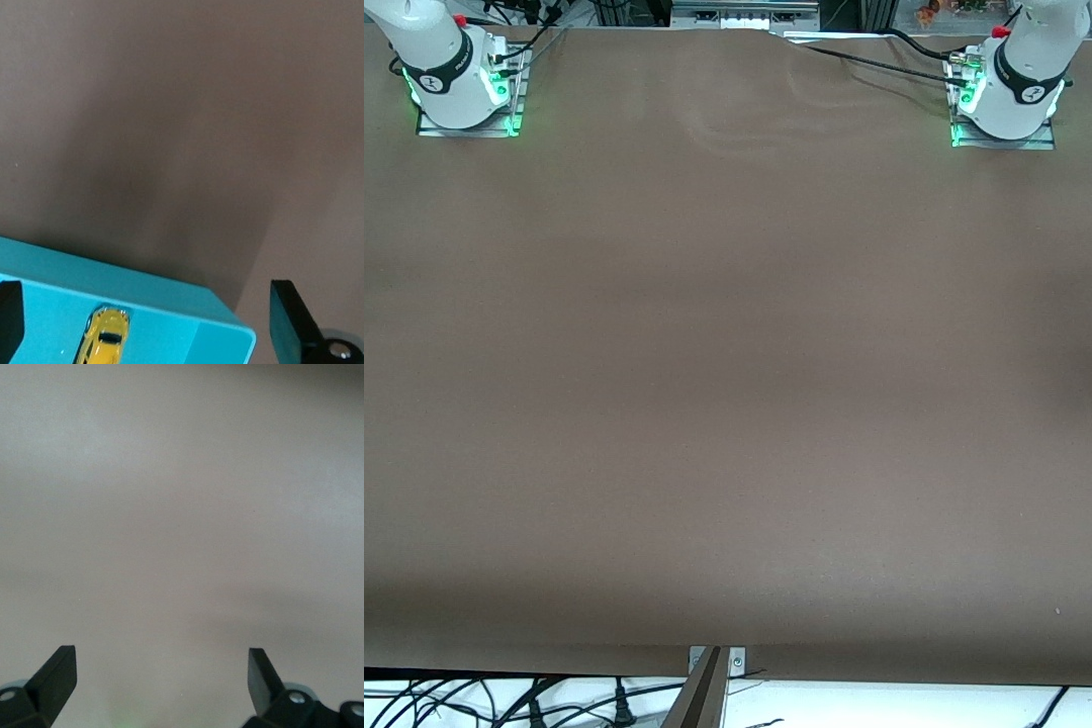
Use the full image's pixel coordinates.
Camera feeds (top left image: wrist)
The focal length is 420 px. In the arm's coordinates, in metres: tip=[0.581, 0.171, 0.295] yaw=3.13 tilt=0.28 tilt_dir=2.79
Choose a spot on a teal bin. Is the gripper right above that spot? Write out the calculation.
Teal bin: at (95, 267)
Where the gripper would land: (90, 140)
Gap right in the image ≈ -0.004 m
Gap up in the image ≈ -0.133 m
Image right, in the arm's axes = (cos(yaw), sin(yaw)) = (cos(3.13), sin(3.13)) = (-1.000, 0.012)
Image up, in the arm's axes = (-sin(yaw), cos(yaw)) = (-0.012, -1.000)
Move = gap right × image right + gap up × image up = -0.004 × (-1.000, 0.012) + (-0.133) × (-0.012, -1.000) = (0.006, 0.133) m
Target = tip + move = (0.581, 0.171) + (0.006, 0.133) = (0.587, 0.304) m
Distance to move = √(0.006² + 0.133²) = 0.133 m
Lined up (within 0.02 m)? 0.133 ≥ 0.02, so no
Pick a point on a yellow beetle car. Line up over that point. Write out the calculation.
Yellow beetle car: at (99, 348)
Where the gripper would land: (90, 140)
Gap right in the image ≈ -0.006 m (as if seen from straight overhead; perspective puts the point's pixel right of the landing spot)
Gap up in the image ≈ -0.216 m
Image right, in the arm's axes = (cos(yaw), sin(yaw)) = (cos(3.13), sin(3.13)) = (-1.000, 0.012)
Image up, in the arm's axes = (-sin(yaw), cos(yaw)) = (-0.012, -1.000)
Move = gap right × image right + gap up × image up = -0.006 × (-1.000, 0.012) + (-0.216) × (-0.012, -1.000) = (0.009, 0.216) m
Target = tip + move = (0.581, 0.171) + (0.009, 0.216) = (0.590, 0.387) m
Distance to move = √(0.009² + 0.216²) = 0.216 m
Lined up before the move (within 0.02 m)? 0.216 ≥ 0.02, so no
